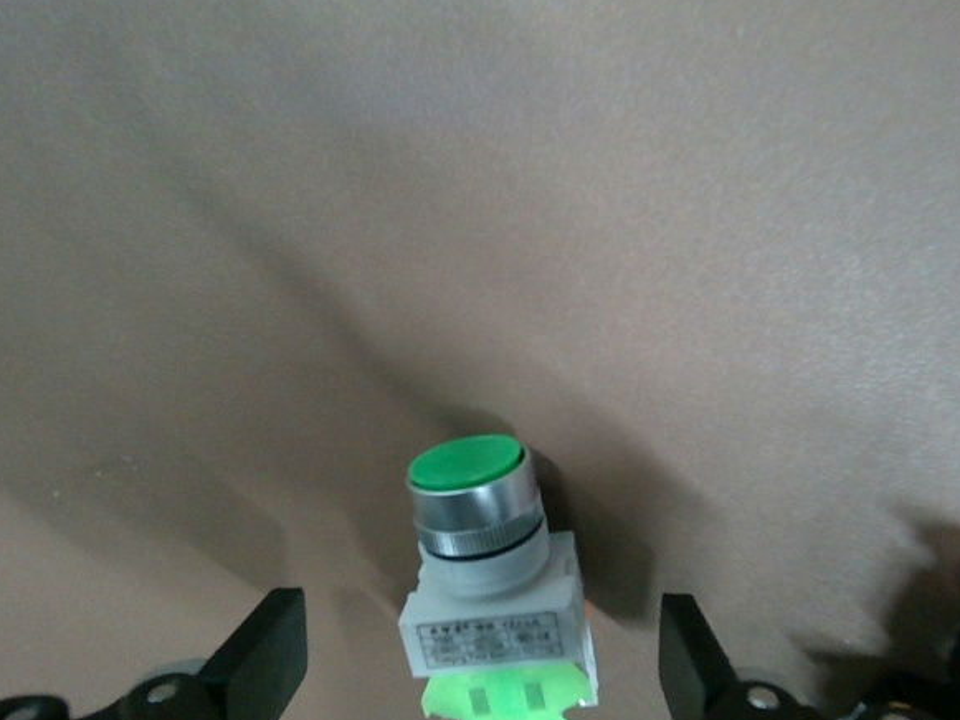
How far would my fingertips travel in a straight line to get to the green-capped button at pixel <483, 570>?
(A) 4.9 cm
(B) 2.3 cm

(A) 4.9 cm

